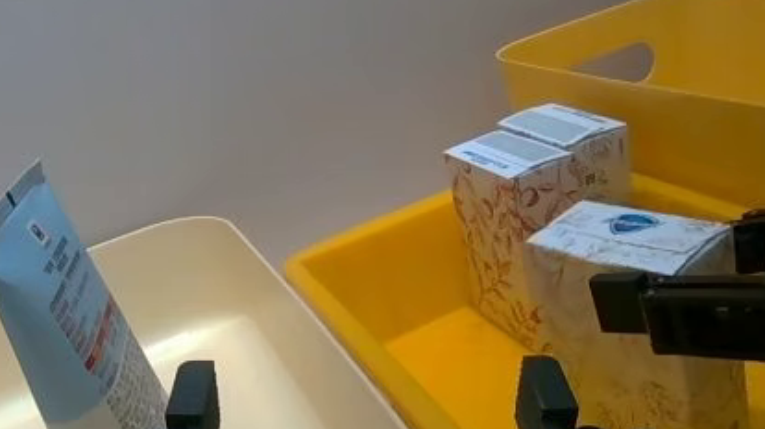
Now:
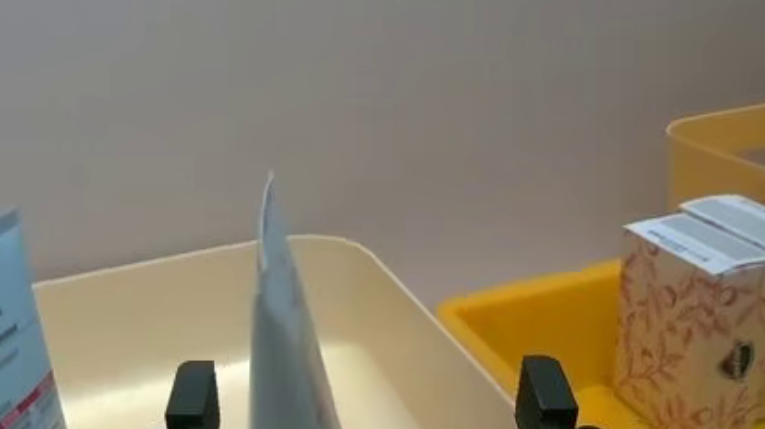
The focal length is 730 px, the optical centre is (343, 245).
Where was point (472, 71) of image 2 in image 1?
[304, 35]
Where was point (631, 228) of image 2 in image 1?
[449, 152]
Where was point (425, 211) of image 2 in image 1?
[292, 177]
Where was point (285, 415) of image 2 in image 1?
[47, 365]
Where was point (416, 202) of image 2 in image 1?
[280, 170]
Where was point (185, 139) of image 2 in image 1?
[37, 150]
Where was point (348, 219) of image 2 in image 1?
[216, 197]
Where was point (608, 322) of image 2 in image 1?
[459, 246]
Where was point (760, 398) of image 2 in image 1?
hidden
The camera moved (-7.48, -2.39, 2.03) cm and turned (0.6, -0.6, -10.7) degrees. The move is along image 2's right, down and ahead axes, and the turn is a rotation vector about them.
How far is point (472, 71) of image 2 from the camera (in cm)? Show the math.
In image 1: (304, 35)
Lens distortion: small
Corrected for the turn = (304, 35) rotated by (-0.6, 0.6, 10.7) degrees = (351, 40)
Disparity in x = 351 - 472 = -121 px
Pixels from centre = 351 - 343 = 8 px
Depth = (focal length * move right - pixels from centre * move ahead) / disparity = (730 * (-7.48) - 8 * 2.03) / (-121) = (-5460.4 - 16.24) / (-121) = -5476.64 / (-121) = 45.3 cm
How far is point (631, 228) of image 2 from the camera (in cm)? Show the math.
In image 1: (449, 152)
Lens distortion: small
Corrected for the turn = (449, 152) rotated by (-0.6, 0.6, 10.7) degrees = (471, 182)
Disparity in x = 471 - 631 = -160 px
Pixels from centre = 471 - 343 = 128 px
Depth = (focal length * move right - pixels from centre * move ahead) / disparity = (730 * (-7.48) - 128 * 2.03) / (-160) = (-5460.4 - 259.84) / (-160) = -5720.24 / (-160) = 35.8 cm
